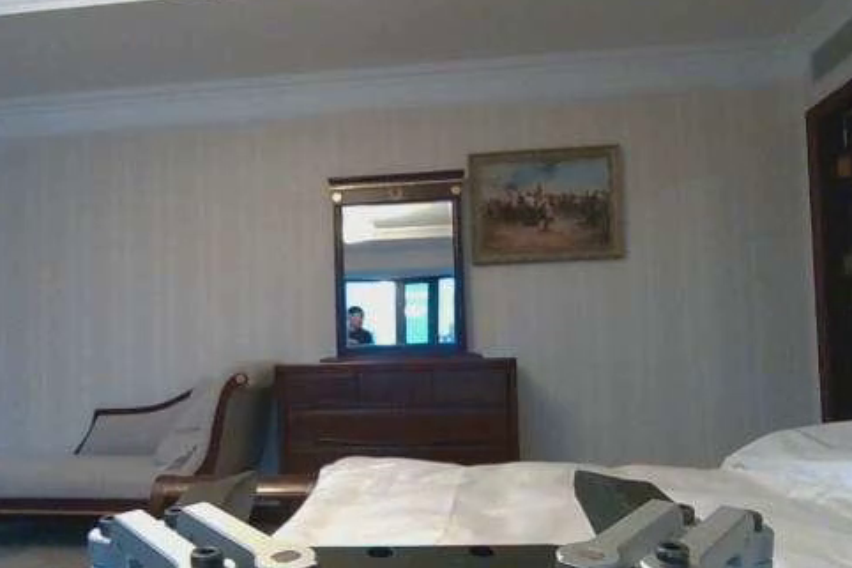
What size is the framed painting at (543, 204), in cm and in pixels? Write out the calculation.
True size ≈ 77.5 cm
Edges: (472, 207), (620, 201)
Size in pixels = √((620 − 472)² + (207 − 201)²) = 148 px
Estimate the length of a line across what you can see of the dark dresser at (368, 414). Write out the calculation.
True size ≈ 111.3 cm
Edges: (281, 419), (517, 406)
Size in pixels = √((517 − 281)² + (419 − 406)²) = 236 px
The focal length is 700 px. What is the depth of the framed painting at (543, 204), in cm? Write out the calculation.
Depth = focal length × true size ÷ size in pixels = 700 × 77.5 ÷ 148 = 366.6 cm
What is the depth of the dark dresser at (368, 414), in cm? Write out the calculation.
Depth = focal length × true size ÷ size in pixels = 700 × 111.3 ÷ 236 = 330.1 cm
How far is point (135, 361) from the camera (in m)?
3.919
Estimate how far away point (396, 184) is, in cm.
372.2
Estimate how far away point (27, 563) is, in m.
3.081
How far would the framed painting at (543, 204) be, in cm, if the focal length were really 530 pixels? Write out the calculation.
Depth = focal length × true size ÷ size in pixels = 530 × 77.5 ÷ 148 = 277.5 cm
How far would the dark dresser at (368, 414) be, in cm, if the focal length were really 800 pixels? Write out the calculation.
Depth = focal length × true size ÷ size in pixels = 800 × 111.3 ÷ 236 = 377.3 cm
